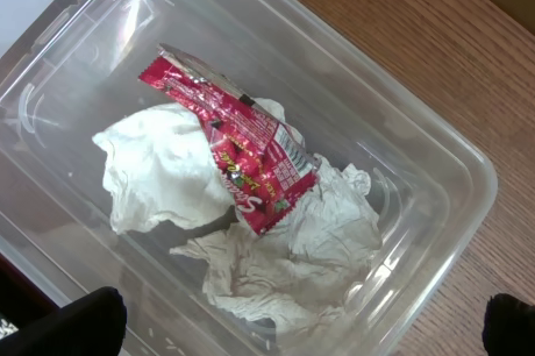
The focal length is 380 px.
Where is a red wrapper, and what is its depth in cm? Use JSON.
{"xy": [266, 166], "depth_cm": 24.8}
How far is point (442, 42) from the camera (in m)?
0.299
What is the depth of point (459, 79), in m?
0.296
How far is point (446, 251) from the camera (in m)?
0.180
